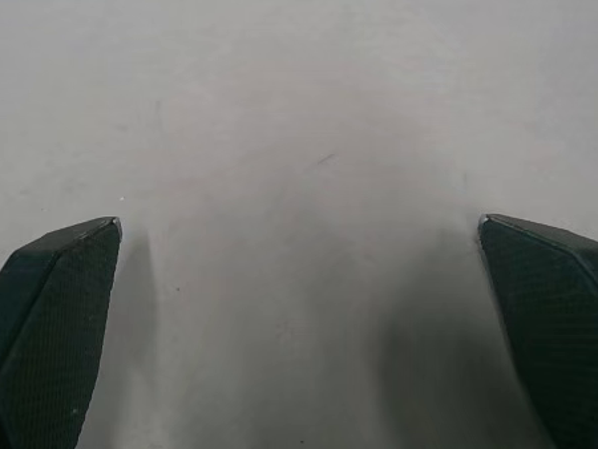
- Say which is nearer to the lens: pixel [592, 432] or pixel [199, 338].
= pixel [592, 432]
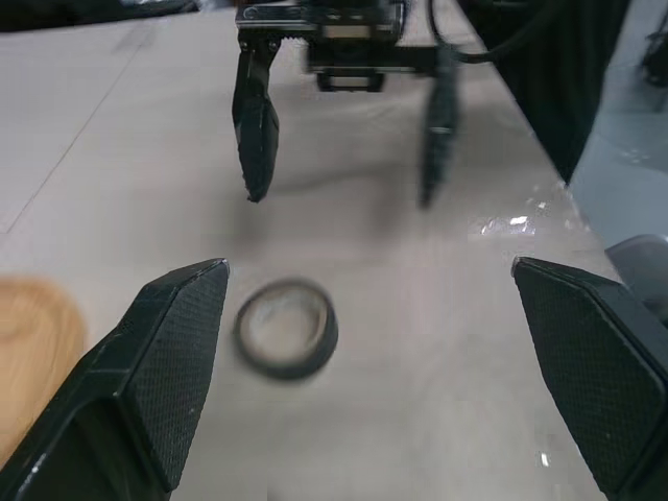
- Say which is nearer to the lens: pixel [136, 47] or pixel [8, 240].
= pixel [8, 240]
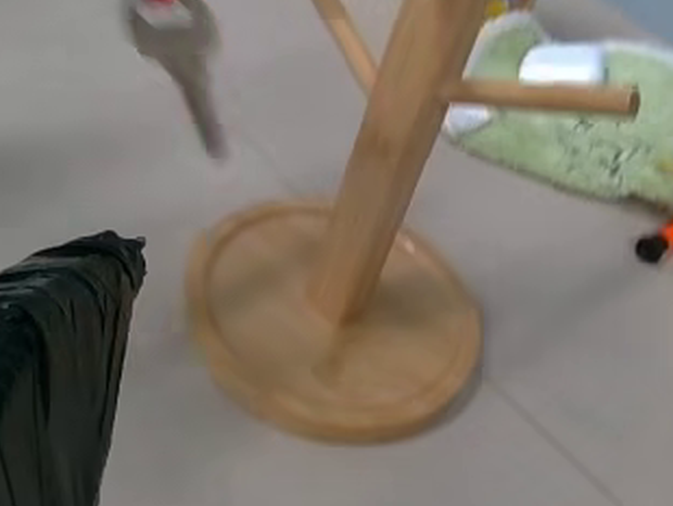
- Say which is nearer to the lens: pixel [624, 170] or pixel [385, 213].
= pixel [385, 213]
